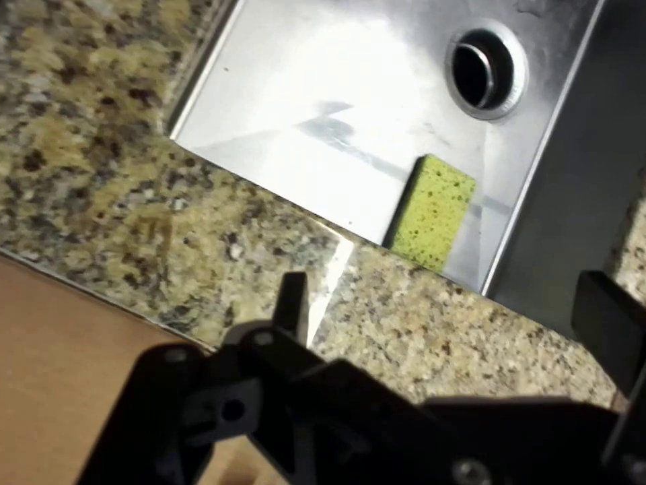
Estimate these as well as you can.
Query: Between the spot at pixel x=83, y=23 and the spot at pixel x=447, y=174, how far is it (cm)? Digits only.
Result: 35.8
Query: Between the spot at pixel x=429, y=102 and the spot at pixel x=379, y=215, how far is it (cm)? Digits only.
Result: 13.0
Query: Between the spot at pixel x=198, y=288 and the spot at pixel x=425, y=77, how far is it (cm)? Digits only.
Result: 33.3
Query: Along the viewing direction, how far away is the spot at pixel x=425, y=77 (cm)? Digits only.
Result: 50.0
Query: Under 90 cm from the camera, the spot at pixel x=447, y=174? (Y/N)
Result: Y
Query: The spot at pixel x=466, y=106 or the spot at pixel x=198, y=288, farther from camera?
Result: spot at pixel x=466, y=106
Query: is the camera less than 25 cm away from the spot at pixel x=379, y=215
(Y/N)
Result: N
Query: Compare the depth of the spot at pixel x=83, y=23 and the spot at pixel x=429, y=102. Which is farther?
Result: spot at pixel x=429, y=102
